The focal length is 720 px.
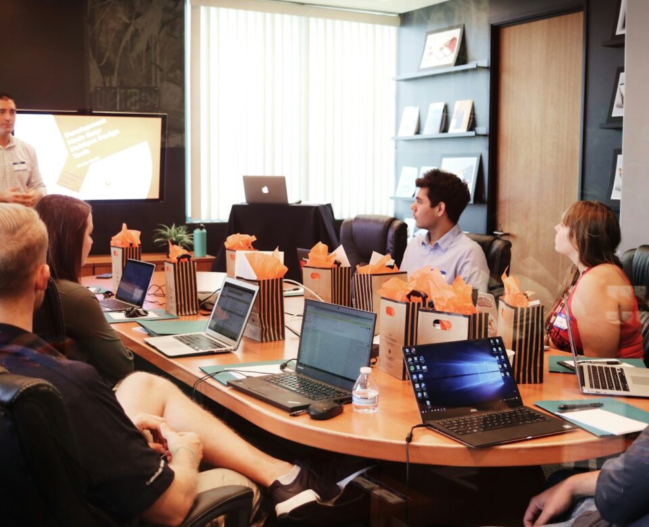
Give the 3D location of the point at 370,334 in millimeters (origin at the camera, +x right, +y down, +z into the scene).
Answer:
(121, 185, 1897)

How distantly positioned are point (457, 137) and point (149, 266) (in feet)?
6.14

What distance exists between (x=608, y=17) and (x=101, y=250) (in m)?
2.64

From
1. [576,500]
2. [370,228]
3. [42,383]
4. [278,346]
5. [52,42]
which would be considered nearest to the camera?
[42,383]

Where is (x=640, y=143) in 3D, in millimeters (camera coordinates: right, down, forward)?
(1161, -441, 2662)

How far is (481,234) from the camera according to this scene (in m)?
3.52

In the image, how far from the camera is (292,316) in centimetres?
283

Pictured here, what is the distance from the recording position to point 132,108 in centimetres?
542

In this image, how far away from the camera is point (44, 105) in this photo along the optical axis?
195 inches

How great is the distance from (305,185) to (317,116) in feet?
1.54

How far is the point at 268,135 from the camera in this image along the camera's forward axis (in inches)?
185

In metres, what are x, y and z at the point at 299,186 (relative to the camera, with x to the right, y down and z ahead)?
(-0.16, -0.51, 4.81)

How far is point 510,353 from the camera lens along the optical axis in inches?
78.3

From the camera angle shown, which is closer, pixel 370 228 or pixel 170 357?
pixel 170 357

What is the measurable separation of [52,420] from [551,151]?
3177 mm

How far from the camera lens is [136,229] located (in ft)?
17.9

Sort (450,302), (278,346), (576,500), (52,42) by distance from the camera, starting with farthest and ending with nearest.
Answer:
1. (52,42)
2. (278,346)
3. (450,302)
4. (576,500)

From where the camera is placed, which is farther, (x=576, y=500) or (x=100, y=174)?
(x=100, y=174)

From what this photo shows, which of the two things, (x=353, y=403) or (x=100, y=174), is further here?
(x=100, y=174)

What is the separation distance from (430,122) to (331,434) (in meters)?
2.91

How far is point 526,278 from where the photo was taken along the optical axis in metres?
2.88

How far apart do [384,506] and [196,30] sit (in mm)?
3935

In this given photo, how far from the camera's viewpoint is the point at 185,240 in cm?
521
